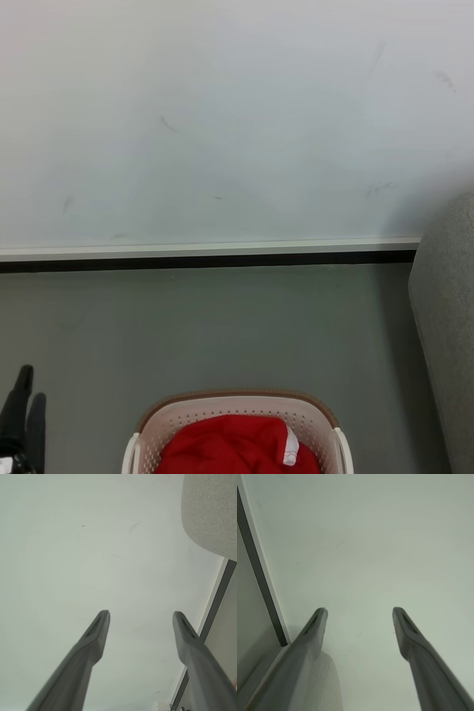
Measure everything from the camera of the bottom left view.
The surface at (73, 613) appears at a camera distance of 68.7cm.
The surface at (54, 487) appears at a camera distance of 51.3cm.
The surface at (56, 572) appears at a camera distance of 61.7cm.
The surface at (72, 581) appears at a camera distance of 63.2cm.
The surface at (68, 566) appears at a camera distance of 61.0cm.
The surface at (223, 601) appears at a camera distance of 64.4cm.
